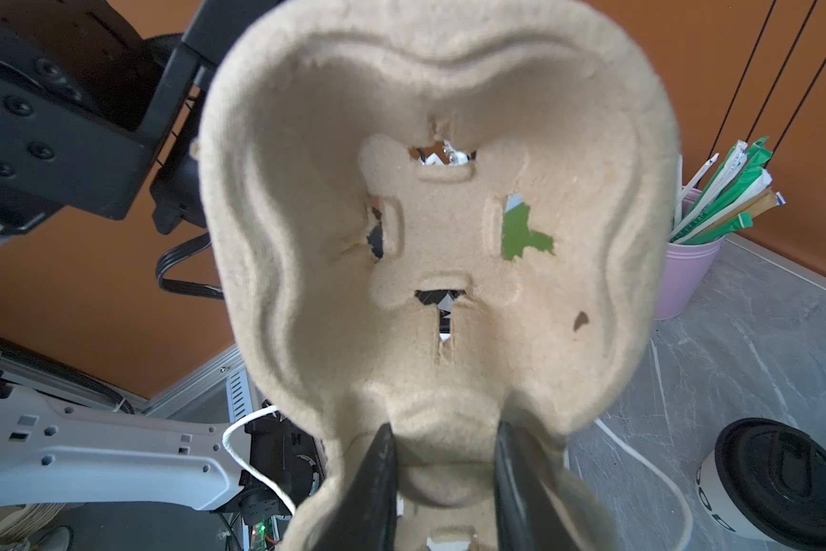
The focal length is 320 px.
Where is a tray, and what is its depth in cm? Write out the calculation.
Position in the image: (435, 103)
Endpoints: (217, 268), (661, 268)
Size in pixels = 661 - 217 = 444 px
Physical size: about 10.5 cm
Depth = focal length * physical size / size in pixels = 320 * 10.5 / 444 = 7.6 cm
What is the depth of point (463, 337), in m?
0.107
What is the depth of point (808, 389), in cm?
39.1
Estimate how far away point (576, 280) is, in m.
0.091
